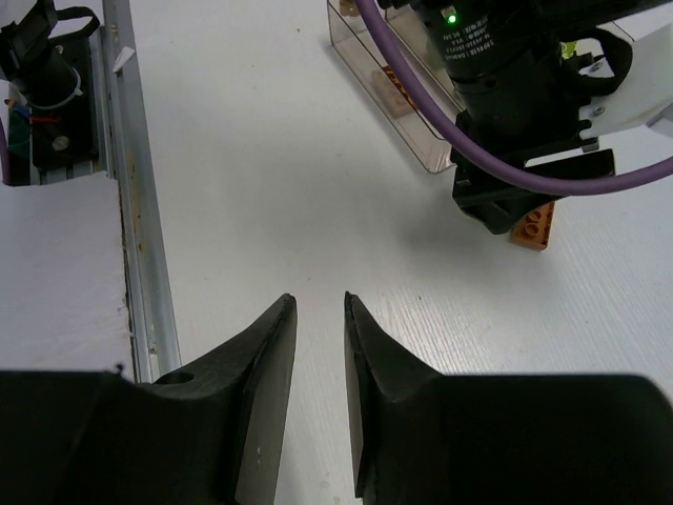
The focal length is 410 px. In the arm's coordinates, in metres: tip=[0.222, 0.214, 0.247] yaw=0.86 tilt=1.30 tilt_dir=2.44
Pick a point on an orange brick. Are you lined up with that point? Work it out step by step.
Orange brick: pixel (533, 225)
Spot straight below the gripper: (337, 383)
Gap right in the image ≈ 0.190 m
Gap up in the image ≈ 0.147 m
Image right, in the arm's axes = (cos(yaw), sin(yaw)) = (cos(0.86), sin(0.86)) = (0.652, 0.758)
Image up, in the arm's axes = (-sin(yaw), cos(yaw)) = (-0.758, 0.652)
Move = gap right · image right + gap up · image up = 0.190 · (0.652, 0.758) + 0.147 · (-0.758, 0.652) = (0.012, 0.240) m
Goal = tip + move = (0.222, 0.214) + (0.012, 0.240) = (0.234, 0.454) m
Length of the move = √(0.012² + 0.240²) = 0.240 m
Lined up (within 0.02 m)? 0.240 ≥ 0.02, so no
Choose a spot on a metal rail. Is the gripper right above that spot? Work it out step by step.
Metal rail: pixel (142, 264)
Spot straight below the gripper: (337, 383)
Gap right in the image ≈ -0.201 m
Gap up in the image ≈ 0.115 m
Image right, in the arm's axes = (cos(yaw), sin(yaw)) = (cos(0.86), sin(0.86)) = (0.652, 0.758)
Image up, in the arm's axes = (-sin(yaw), cos(yaw)) = (-0.758, 0.652)
Move = gap right · image right + gap up · image up = -0.201 · (0.652, 0.758) + 0.115 · (-0.758, 0.652) = (-0.218, -0.077) m
Goal = tip + move = (0.222, 0.214) + (-0.218, -0.077) = (0.004, 0.137) m
Length of the move = √((-0.218)² + (-0.077)²) = 0.231 m
Lined up (within 0.02 m)? 0.231 ≥ 0.02, so no
